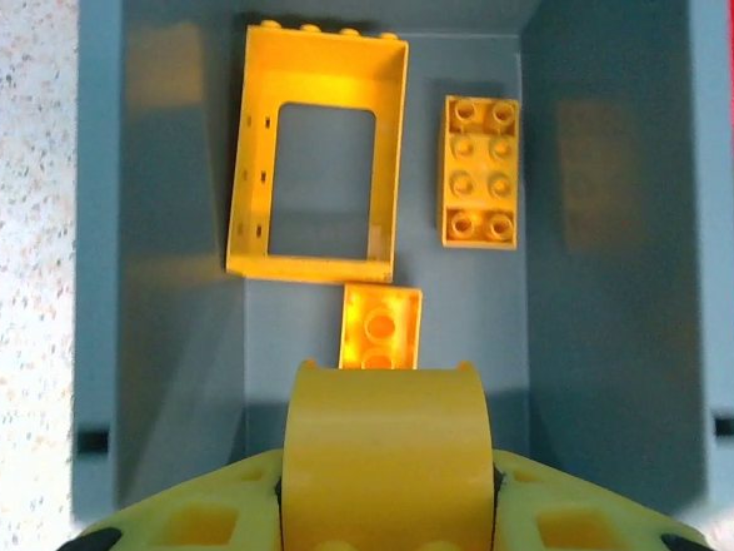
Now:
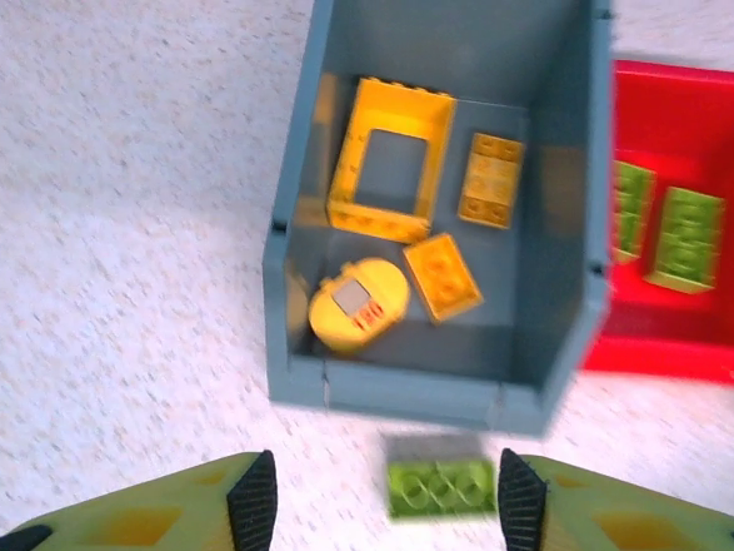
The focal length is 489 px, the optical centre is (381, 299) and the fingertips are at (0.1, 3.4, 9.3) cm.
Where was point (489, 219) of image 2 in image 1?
[486, 239]
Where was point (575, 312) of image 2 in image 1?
[689, 504]
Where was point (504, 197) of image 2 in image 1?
[504, 197]
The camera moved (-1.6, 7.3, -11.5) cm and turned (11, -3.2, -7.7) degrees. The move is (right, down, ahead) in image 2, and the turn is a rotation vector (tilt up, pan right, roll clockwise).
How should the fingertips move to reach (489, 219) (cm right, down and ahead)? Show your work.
Same point in image 1: (486, 239)
Lens distortion: small
Without the rotation = (486, 239) rotated by (-11, 3.2, 7.7) degrees = (516, 349)
Shift in y = 349 - 219 = 130 px
Pixels from centre = 349 - 299 = 50 px
Depth = (focal length · move down - pixels from centre · move ahead) / shift = (489 · 7.3 - 50 · (-11.5)) / 130 = (3569.7 - (-575)) / 130 = 4144.7 / 130 = 31.9 cm
Right of the camera = (x - centre x) · depth / focal length = (489 - 381) · 31.9 / 489 = 7.0 cm
Down from the camera = (y - centre y) · depth / focal length = (219 - 299) · 31.9 / 489 = -5.2 cm
From the fingertips = (right, down, depth) - fingertips = (7.0, -5.2, 31.9) - (0.1, 3.4, 9.3) = (6.9, -8.6, 22.6) cm
Is that point where the fingertips would close? no
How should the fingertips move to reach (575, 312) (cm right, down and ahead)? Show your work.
Same point in image 1: (689, 504)
Lens distortion: small
Without the rotation = (689, 504) rotated by (-11, 3.2, 7.7) degrees = (727, 687)
Shift in y = 687 - 312 = 375 px
Pixels from centre = 687 - 299 = 388 px
Depth = (focal length · move down - pixels from centre · move ahead) / shift = (489 · 7.3 - 388 · (-11.5)) / 375 = (3569.7 - (-4462)) / 375 = 8031.7 / 375 = 21.4 cm
Right of the camera = (x - centre x) · depth / focal length = (575 - 381) · 21.4 / 489 = 8.5 cm
Down from the camera = (y - centre y) · depth / focal length = (312 - 299) · 21.4 / 489 = 0.6 cm
From the fingertips = (right, down, depth) - fingertips = (8.5, 0.6, 21.4) - (0.1, 3.4, 9.3) = (8.4, -2.8, 12.1) cm
Is that point where the fingertips would close? no
